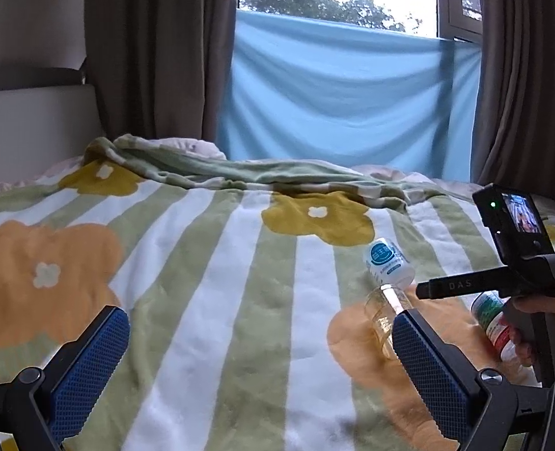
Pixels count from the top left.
The spot at <4, 185> is farther from the camera than the spot at <475, 201> by 0.26 metres.
The spot at <223, 121> is farther from the camera than the spot at <93, 291> by 0.83 metres.
The spot at <354, 46> is farther from the camera than the spot at <78, 161> by 0.31 metres.
The straight-line distance between the spot at <78, 161> and the spot at <475, 201> is 0.92 metres.
